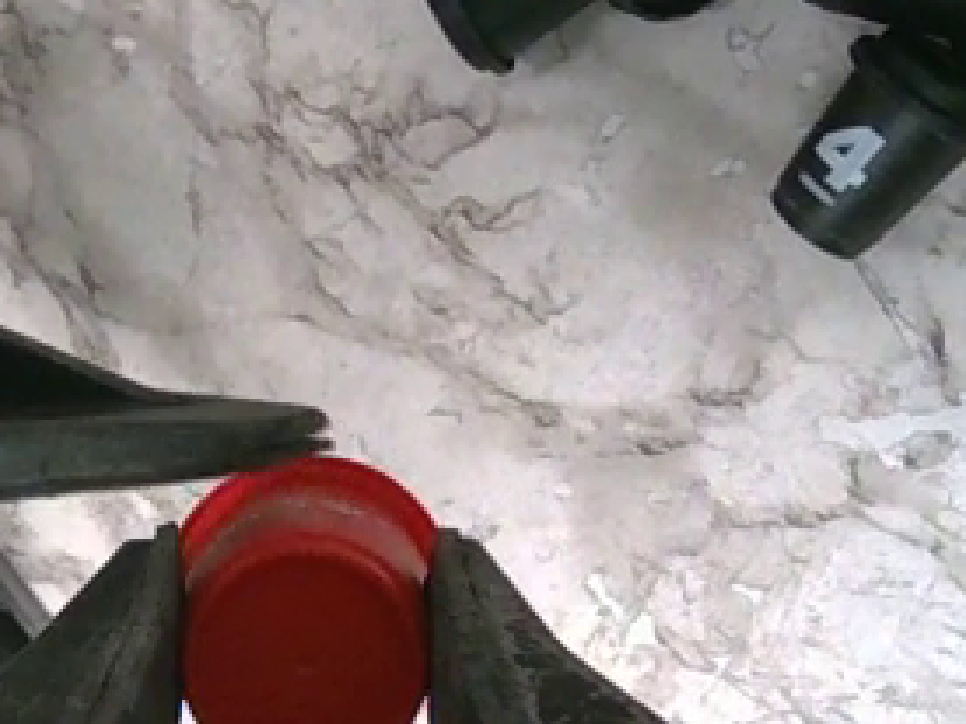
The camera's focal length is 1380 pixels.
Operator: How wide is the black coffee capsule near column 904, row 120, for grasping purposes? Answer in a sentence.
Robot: A grasp on the black coffee capsule near column 904, row 120 requires a jaw opening of about 2.7 centimeters.
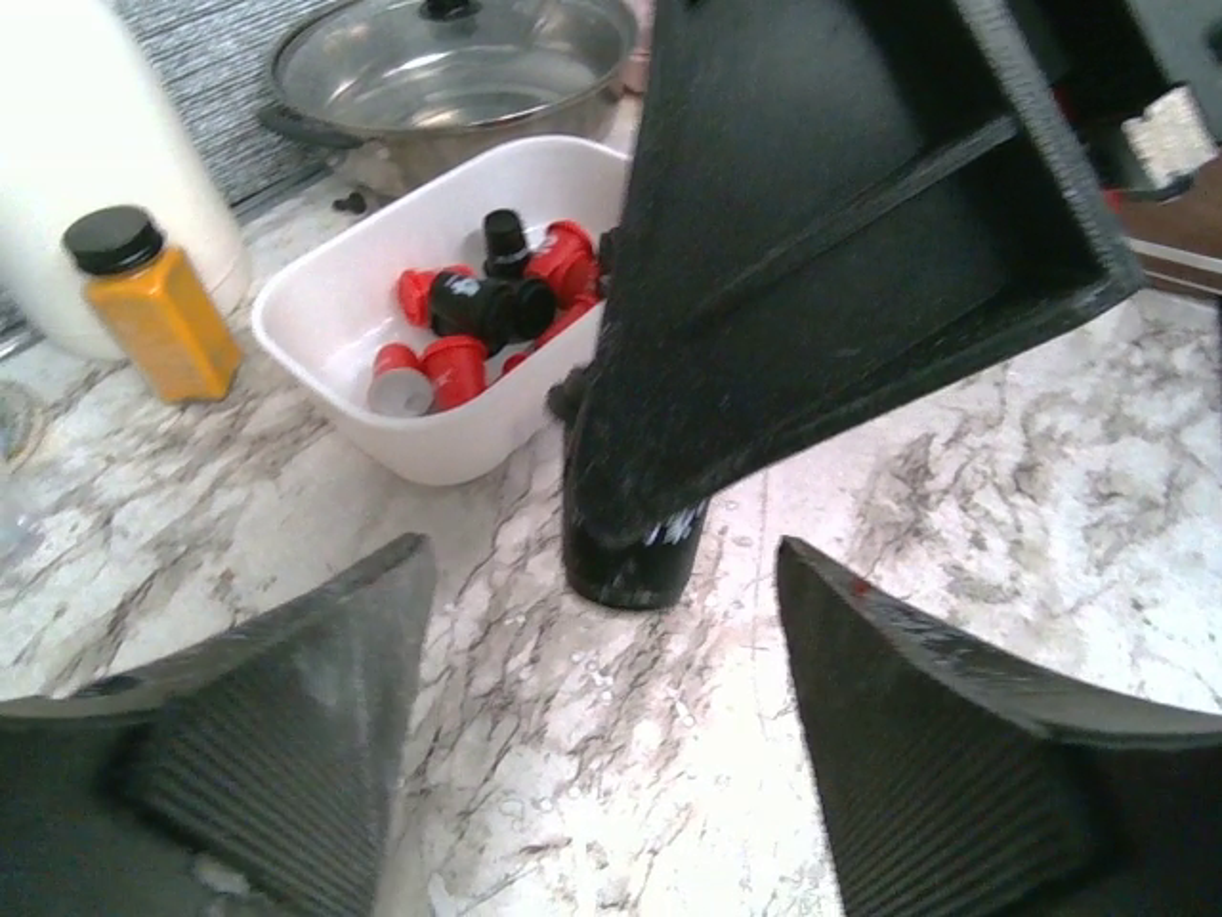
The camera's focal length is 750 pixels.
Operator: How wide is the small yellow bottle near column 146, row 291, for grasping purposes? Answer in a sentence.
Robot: A grasp on the small yellow bottle near column 146, row 291 requires a jaw opening of about 5.2 centimeters.
